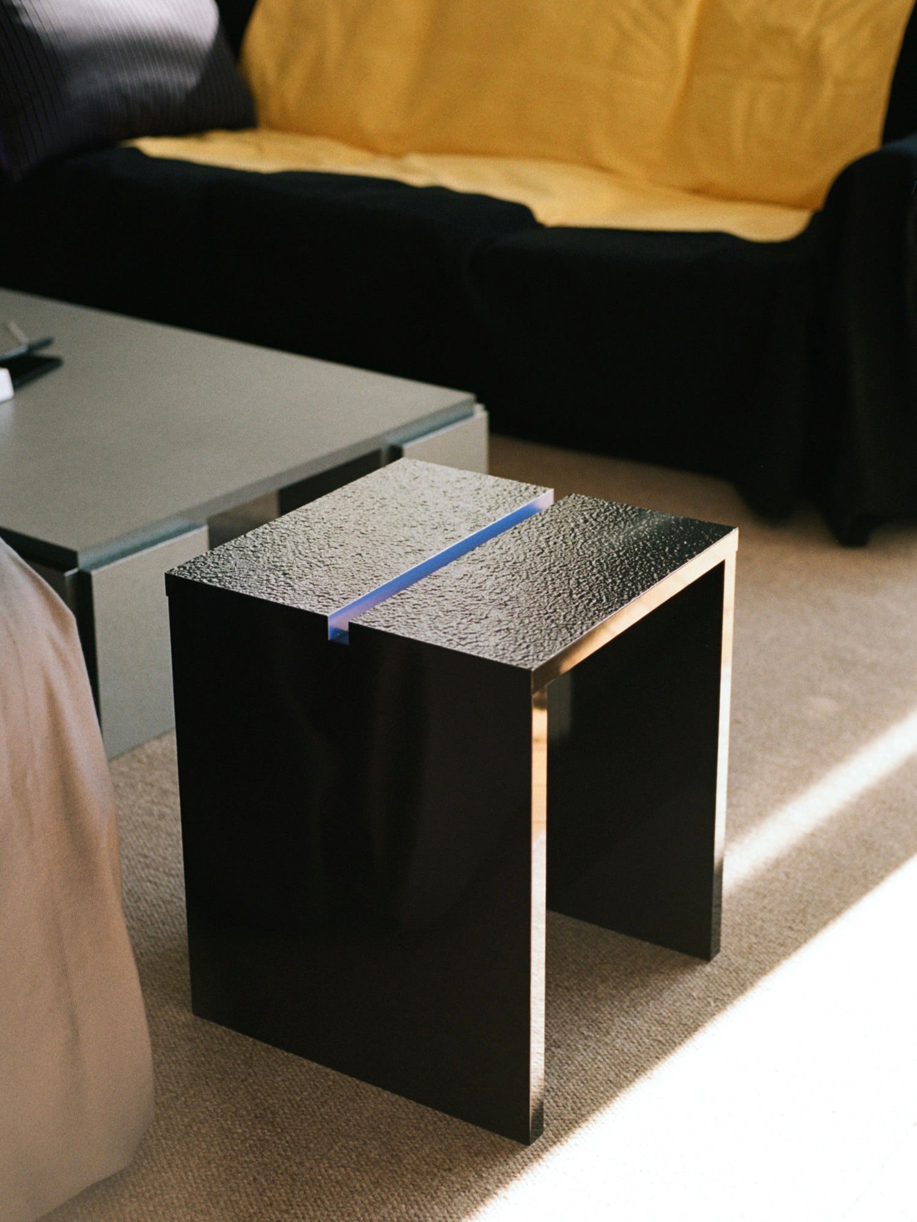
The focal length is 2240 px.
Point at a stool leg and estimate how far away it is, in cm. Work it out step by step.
Position in the image: (455, 883)
Edges: (440, 649), (473, 1122)
Span in the image = √((473 − 440)² + (1122 − 649)²) = 474 px
True span ≈ 39.0 cm
Distance from the camera = focal length × true span ÷ span in the image = 2240 × 39.0 ÷ 474 = 184.3 cm
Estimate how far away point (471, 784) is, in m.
1.809
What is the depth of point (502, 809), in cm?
180.1
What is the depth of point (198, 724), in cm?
192.5
